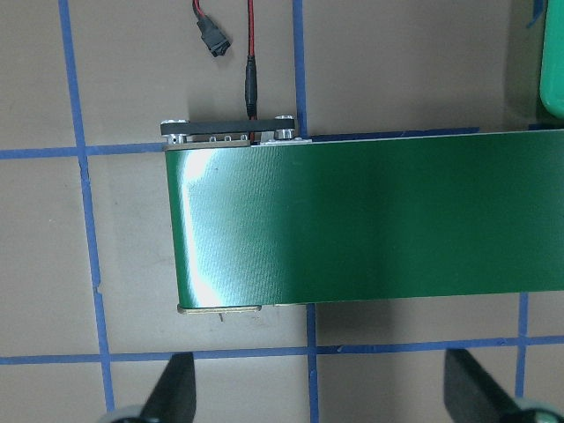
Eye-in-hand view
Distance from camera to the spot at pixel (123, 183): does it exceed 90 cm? no
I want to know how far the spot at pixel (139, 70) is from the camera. 42.5 cm
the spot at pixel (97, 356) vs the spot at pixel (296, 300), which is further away the spot at pixel (97, 356)
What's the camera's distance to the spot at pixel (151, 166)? 44.0 cm
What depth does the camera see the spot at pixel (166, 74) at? 42.5 cm
